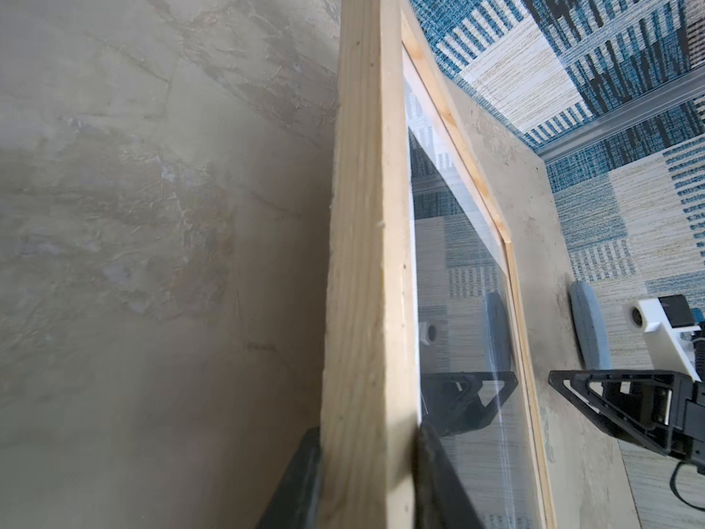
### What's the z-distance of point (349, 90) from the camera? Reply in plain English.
In camera coordinates, point (349, 90) has a depth of 118 mm.

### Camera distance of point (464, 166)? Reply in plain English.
From where the picture was taken, point (464, 166) is about 283 mm away.

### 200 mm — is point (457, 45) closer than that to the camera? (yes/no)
No

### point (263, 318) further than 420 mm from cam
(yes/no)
No

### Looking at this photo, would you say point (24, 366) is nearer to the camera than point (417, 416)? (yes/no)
No

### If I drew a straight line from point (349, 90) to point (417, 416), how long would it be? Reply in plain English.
The segment joining point (349, 90) and point (417, 416) has a length of 104 mm.

